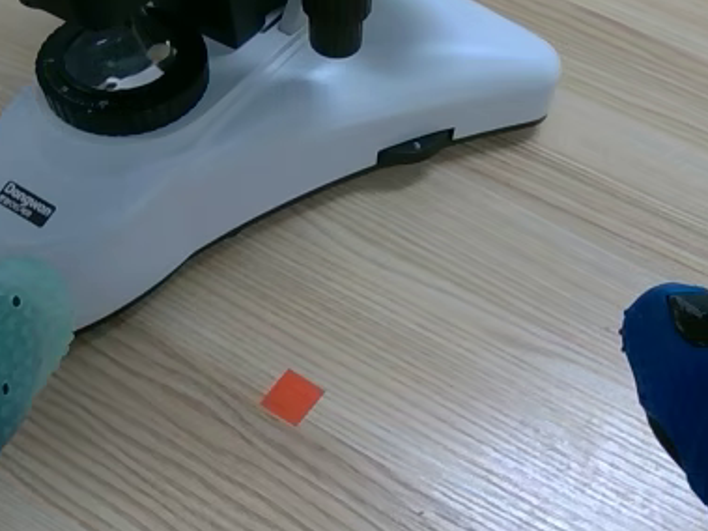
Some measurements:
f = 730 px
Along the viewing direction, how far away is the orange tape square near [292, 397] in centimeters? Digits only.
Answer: 30.4
